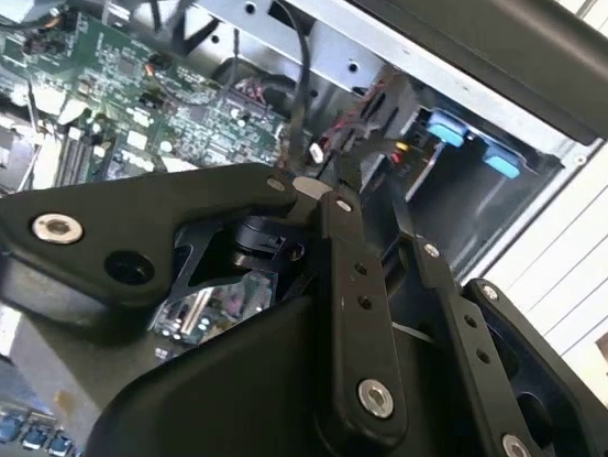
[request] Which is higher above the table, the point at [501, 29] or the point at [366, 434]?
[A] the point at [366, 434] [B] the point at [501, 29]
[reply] A
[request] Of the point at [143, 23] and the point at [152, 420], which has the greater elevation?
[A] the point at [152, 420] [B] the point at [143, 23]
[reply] A
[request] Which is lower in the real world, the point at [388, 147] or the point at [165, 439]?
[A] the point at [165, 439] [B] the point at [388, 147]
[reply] B
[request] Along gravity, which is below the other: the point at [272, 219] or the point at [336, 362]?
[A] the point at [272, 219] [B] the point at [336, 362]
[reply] A
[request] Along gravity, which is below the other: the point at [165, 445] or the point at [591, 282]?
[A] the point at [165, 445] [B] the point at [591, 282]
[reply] B
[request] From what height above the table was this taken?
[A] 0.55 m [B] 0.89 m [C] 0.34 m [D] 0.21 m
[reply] C
